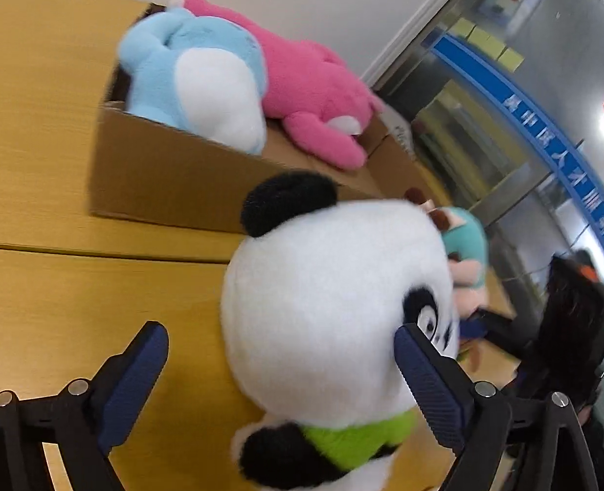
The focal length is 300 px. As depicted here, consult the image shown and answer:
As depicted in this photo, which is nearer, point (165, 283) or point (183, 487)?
point (183, 487)

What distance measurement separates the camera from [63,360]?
0.129 m

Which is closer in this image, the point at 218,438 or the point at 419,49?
the point at 218,438

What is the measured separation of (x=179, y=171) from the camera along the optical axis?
0.184m

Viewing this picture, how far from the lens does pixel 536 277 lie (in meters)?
0.681

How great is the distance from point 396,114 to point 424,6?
49.4cm

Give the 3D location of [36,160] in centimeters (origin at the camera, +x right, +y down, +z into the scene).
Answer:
(-22.5, -7.2, 17.5)

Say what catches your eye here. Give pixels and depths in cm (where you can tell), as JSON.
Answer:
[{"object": "panda plush", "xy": [334, 319]}, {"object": "blue plush", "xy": [197, 83]}, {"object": "cardboard box", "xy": [167, 176], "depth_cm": 18.5}, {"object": "pink plush", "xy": [310, 93], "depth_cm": 39.9}]

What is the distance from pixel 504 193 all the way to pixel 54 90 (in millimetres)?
1053

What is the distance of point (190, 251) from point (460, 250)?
26.4cm

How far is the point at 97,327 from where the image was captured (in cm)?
15.4

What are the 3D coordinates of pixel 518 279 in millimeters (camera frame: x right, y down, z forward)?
(645, 104, 726)

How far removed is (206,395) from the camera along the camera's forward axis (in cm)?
17.3

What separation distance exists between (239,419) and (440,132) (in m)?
1.059

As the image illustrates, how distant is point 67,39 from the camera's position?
278 millimetres

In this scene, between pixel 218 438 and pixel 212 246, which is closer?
pixel 218 438

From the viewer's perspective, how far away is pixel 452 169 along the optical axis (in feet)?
2.965

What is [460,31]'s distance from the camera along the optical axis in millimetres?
808
